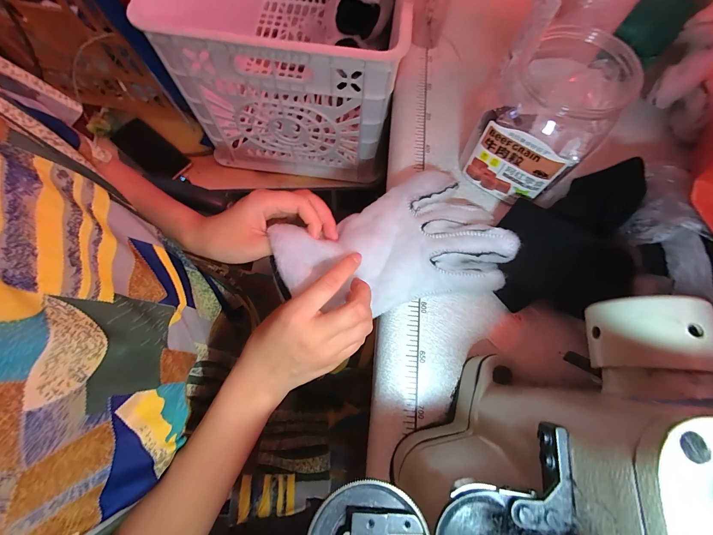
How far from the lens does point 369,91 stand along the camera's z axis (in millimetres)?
418

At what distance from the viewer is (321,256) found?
0.916ft

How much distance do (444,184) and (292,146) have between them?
0.340 meters

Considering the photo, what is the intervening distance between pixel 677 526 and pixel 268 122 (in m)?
0.576

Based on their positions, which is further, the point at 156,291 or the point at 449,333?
the point at 449,333

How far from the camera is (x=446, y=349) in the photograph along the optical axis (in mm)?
312

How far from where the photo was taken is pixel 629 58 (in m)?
0.259

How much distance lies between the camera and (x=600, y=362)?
7.28 inches

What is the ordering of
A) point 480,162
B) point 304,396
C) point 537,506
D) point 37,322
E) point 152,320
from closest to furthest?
1. point 537,506
2. point 37,322
3. point 152,320
4. point 480,162
5. point 304,396

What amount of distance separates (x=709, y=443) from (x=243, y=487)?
1.552 feet

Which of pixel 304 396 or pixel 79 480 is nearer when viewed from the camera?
pixel 79 480

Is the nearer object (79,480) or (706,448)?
(706,448)

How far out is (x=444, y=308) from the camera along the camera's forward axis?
1.065ft

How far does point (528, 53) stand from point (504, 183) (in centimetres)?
13.0

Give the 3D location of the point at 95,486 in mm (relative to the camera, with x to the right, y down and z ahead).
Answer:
(-163, 137, 193)

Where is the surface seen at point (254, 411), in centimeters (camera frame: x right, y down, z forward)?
(-8.7, 12.4, 26.4)

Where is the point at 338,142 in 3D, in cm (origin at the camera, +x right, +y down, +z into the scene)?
(-3.1, -21.6, 53.2)

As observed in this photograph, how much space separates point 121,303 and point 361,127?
0.401 m

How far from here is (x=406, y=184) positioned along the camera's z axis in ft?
1.098

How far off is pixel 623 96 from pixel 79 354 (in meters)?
0.457

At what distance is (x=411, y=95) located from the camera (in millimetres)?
415

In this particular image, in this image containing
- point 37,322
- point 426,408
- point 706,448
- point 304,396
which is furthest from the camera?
point 304,396

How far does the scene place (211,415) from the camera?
25.7 cm
